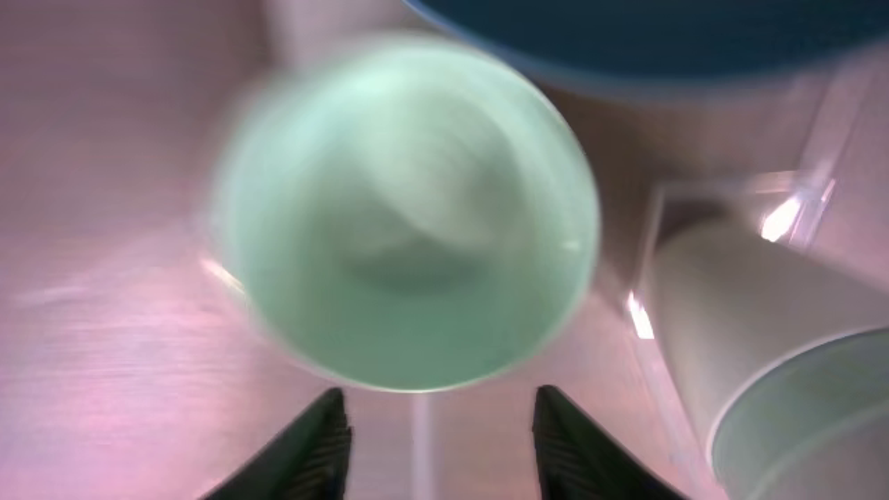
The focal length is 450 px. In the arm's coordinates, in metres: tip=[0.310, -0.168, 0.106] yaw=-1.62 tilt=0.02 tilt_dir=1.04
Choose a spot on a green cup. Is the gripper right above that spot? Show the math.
Green cup: at (406, 202)
Going straight down, the gripper lands at: (449, 218)
Offset right in the image ≈ -0.018 m
Offset up in the image ≈ 0.008 m
Image right, in the arm's axes = (cos(yaw), sin(yaw)) = (cos(-1.62), sin(-1.62)) = (-0.049, -0.999)
Image up, in the arm's axes = (-sin(yaw), cos(yaw)) = (0.999, -0.049)
Move = offset right × image right + offset up × image up = -0.018 × (-0.049, -0.999) + 0.008 × (0.999, -0.049) = (0.009, 0.018) m
Goal = tip + move = (0.310, -0.168) + (0.009, 0.018) = (0.319, -0.150) m
Distance to move = √(0.009² + 0.018²) = 0.02012 m
Lined up (within 0.02 m)? 0.02012 ≥ 0.02, so no
